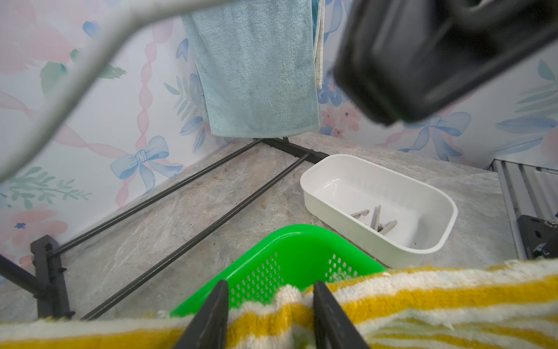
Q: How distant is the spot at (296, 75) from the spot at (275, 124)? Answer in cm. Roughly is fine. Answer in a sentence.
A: The distance separating the spot at (275, 124) and the spot at (296, 75) is roughly 12 centimetres.
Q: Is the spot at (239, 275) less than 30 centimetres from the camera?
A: yes
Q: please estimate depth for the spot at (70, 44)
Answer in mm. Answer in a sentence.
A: The z-distance from the camera to the spot at (70, 44) is 366 millimetres.
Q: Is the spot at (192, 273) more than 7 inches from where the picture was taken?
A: yes
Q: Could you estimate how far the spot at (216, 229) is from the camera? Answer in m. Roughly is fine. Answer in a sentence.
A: From the lens, the spot at (216, 229) is about 0.40 metres away.
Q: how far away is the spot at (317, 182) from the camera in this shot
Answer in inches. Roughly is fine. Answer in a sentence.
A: In camera coordinates, the spot at (317, 182) has a depth of 18 inches.
